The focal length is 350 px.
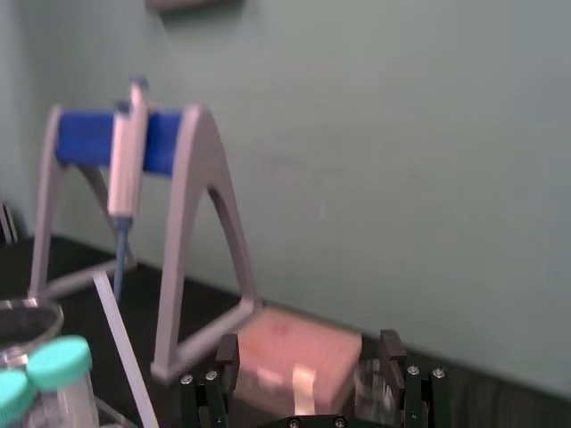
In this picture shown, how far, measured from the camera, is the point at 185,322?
47.0 cm

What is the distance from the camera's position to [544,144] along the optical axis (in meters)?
0.524

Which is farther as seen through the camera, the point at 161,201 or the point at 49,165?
the point at 161,201

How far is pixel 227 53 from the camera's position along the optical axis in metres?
0.759

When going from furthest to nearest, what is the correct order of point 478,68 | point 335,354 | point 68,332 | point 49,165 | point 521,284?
point 521,284 > point 478,68 > point 49,165 > point 68,332 > point 335,354

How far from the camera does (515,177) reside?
55.4 centimetres

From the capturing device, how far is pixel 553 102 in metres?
0.507

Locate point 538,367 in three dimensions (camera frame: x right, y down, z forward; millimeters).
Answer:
(435, 259, 607)

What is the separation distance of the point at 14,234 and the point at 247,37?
141.0cm

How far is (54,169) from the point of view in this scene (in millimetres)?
493

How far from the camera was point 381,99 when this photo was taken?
625mm

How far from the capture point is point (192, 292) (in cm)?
54.5

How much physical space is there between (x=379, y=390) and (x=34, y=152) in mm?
1474

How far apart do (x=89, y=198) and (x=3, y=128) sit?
0.543 m

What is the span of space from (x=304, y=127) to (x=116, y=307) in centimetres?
58.7

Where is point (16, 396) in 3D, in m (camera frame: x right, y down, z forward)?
(-0.149, 0.097, 0.191)

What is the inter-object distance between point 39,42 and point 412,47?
3.741ft

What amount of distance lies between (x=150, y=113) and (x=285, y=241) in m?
0.489

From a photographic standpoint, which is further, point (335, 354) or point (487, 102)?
point (487, 102)

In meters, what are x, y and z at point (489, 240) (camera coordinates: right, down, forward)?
(0.342, 0.035, 0.596)

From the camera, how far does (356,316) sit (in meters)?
0.773

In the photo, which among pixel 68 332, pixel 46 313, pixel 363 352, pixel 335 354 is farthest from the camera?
pixel 68 332

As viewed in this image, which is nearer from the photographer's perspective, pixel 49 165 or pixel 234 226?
pixel 234 226
